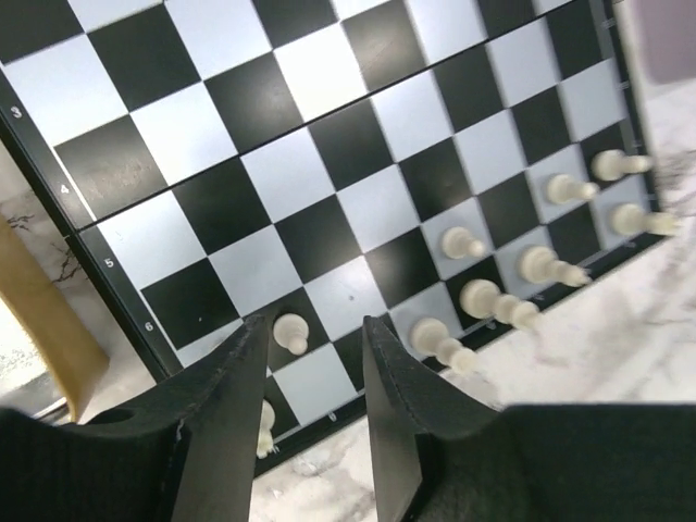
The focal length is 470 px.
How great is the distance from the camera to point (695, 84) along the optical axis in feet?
0.918

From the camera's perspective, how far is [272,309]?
0.703 ft

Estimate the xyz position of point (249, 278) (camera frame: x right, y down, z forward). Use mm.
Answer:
(-44, 8, 209)

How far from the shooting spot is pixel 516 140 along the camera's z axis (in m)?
0.234

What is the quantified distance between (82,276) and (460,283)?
17.8 centimetres

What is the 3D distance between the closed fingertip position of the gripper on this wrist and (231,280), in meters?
0.072

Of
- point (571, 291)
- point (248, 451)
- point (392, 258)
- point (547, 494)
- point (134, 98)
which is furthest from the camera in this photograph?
point (571, 291)

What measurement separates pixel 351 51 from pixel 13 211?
0.518 ft

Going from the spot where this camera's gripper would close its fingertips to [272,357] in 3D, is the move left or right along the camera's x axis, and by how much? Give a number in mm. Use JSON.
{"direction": "left", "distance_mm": 25}

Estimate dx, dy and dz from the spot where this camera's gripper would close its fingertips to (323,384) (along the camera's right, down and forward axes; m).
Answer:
(-0.001, 0.039, 0.080)

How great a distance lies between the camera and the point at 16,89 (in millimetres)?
172

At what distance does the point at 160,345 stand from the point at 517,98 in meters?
0.203

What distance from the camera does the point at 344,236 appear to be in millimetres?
218

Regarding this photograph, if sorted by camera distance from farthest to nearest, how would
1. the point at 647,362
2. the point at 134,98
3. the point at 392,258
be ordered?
1. the point at 647,362
2. the point at 392,258
3. the point at 134,98

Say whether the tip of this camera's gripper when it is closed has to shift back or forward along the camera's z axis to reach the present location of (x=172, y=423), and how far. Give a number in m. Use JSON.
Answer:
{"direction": "back", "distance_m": 0.083}

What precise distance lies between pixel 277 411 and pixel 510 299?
0.397 feet

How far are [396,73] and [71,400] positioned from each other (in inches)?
7.32

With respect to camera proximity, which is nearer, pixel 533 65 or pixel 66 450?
pixel 66 450

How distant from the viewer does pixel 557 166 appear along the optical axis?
24.4 cm

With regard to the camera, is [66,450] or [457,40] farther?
[457,40]

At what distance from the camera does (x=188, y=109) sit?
0.621 feet

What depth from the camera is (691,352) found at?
1.051 ft

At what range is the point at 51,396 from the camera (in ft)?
0.679

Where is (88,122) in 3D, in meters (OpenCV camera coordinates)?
(-0.101, -0.054, 0.180)

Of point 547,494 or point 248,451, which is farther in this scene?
point 248,451

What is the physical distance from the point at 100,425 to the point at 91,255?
0.149 m

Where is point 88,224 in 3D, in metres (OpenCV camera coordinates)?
(-0.105, -0.015, 0.187)
